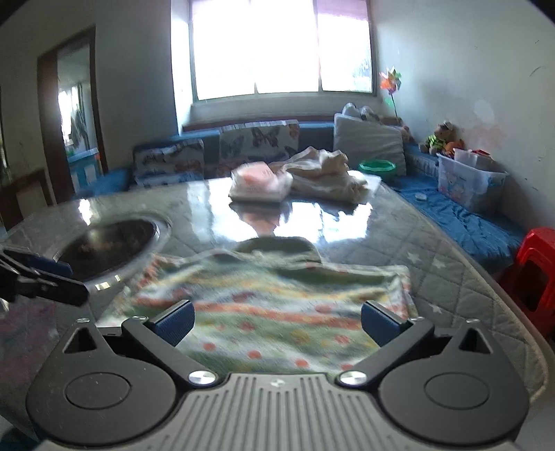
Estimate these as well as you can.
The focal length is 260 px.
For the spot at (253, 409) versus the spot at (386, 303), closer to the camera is the spot at (253, 409).
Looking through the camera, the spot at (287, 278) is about 28 centimetres away.
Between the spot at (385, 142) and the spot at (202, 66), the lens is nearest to the spot at (385, 142).
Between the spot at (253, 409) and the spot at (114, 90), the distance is 259 centimetres.
